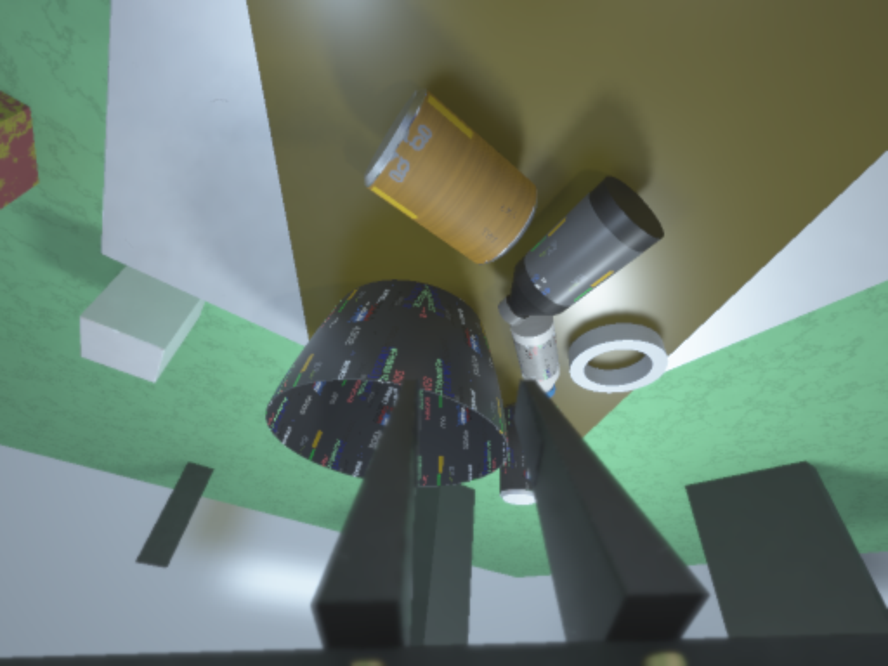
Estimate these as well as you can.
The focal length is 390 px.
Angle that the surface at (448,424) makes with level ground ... 78 deg
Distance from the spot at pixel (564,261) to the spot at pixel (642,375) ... 10 inches
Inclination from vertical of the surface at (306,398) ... 10 deg
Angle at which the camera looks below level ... 39 deg
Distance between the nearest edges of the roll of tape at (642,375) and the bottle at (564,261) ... 4 inches
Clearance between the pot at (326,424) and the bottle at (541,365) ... 1 inch
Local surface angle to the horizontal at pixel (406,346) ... 81 deg
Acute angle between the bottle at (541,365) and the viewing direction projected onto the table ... 21 deg
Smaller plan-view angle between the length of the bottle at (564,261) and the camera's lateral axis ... 59 deg
